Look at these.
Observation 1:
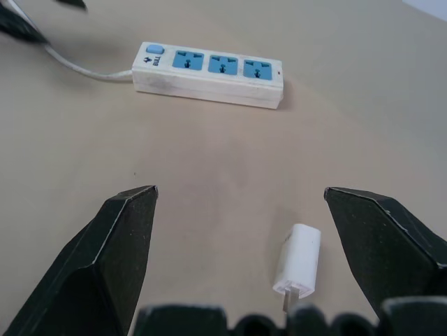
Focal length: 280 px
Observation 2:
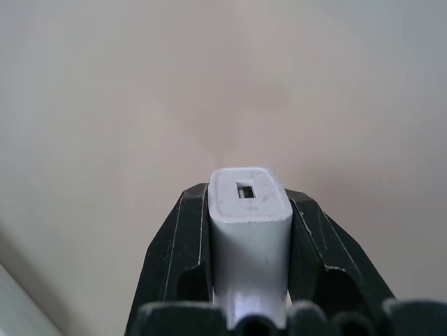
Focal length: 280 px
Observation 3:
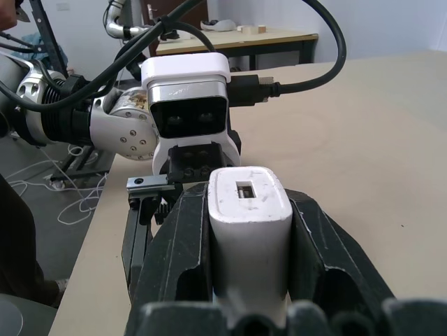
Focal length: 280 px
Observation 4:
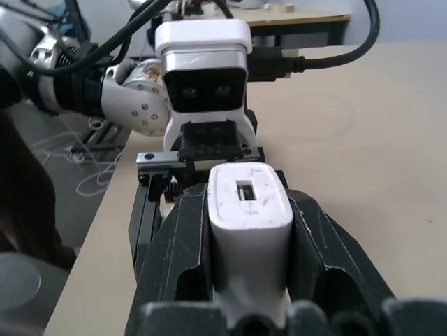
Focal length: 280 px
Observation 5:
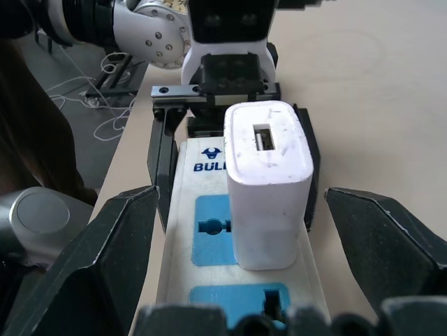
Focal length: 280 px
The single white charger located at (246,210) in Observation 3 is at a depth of 7.1 centimetres.
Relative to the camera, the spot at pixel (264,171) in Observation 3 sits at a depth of 8.9 centimetres.
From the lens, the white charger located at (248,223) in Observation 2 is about 6.9 centimetres away.
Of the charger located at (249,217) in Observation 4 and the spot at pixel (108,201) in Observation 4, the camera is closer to the charger located at (249,217) in Observation 4.
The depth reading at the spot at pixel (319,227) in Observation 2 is 6.9 centimetres.
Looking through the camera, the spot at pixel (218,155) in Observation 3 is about 18.1 centimetres away.
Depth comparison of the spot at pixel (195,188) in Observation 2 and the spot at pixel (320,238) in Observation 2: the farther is the spot at pixel (195,188) in Observation 2.
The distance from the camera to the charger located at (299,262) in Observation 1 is 20.0 centimetres.
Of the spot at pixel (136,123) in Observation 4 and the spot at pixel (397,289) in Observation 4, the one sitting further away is the spot at pixel (136,123) in Observation 4.
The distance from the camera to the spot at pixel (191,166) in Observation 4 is 15.5 centimetres.
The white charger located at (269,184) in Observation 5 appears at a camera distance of 7.7 centimetres.
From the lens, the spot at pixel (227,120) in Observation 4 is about 17.6 centimetres away.
